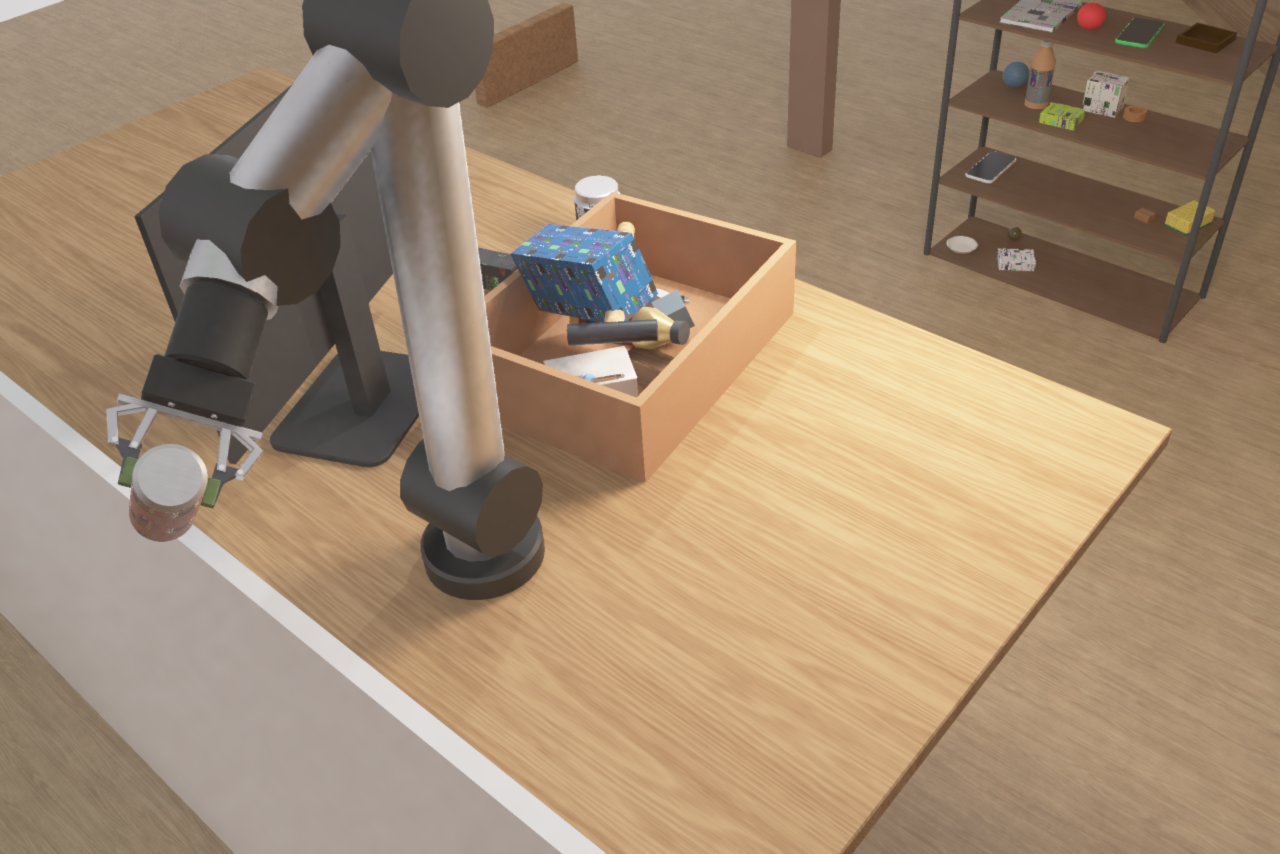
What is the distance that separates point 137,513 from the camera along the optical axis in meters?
0.919

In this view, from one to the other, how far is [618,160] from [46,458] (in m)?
2.751

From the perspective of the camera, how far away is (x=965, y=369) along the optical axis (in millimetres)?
1546

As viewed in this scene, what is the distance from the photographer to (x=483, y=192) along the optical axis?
1980mm

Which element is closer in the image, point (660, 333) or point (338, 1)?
point (338, 1)

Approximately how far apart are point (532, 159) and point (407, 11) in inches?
120.21

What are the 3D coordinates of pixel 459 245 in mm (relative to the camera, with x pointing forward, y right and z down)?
(1049, -162, -163)

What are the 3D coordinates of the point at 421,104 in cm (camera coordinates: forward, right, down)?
(95.6, -17.9, -26.4)

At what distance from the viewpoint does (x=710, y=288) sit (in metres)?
1.705

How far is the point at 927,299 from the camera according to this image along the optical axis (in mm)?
3143

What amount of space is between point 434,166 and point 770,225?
2.575 metres

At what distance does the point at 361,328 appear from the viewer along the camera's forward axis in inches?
57.54

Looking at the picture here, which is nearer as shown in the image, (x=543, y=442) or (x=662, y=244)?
(x=543, y=442)

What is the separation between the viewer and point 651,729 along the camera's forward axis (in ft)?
3.761

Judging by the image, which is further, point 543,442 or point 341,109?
point 543,442

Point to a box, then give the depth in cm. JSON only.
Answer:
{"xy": [584, 272], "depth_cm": 143.9}

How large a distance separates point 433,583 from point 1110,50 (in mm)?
2155

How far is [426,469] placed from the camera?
48.67 inches
